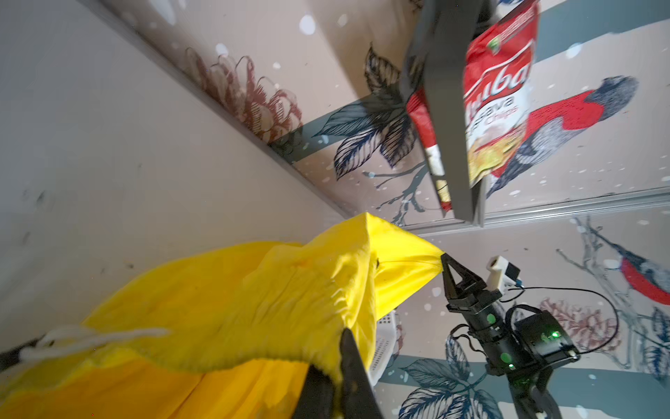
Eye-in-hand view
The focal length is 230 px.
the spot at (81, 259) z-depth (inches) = 9.4
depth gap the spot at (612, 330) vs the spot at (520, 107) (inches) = 11.5
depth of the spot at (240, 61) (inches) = 15.2
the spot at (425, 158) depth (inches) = 13.6
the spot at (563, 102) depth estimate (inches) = 17.6
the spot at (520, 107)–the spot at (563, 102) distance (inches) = 8.9
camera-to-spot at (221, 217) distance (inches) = 15.3
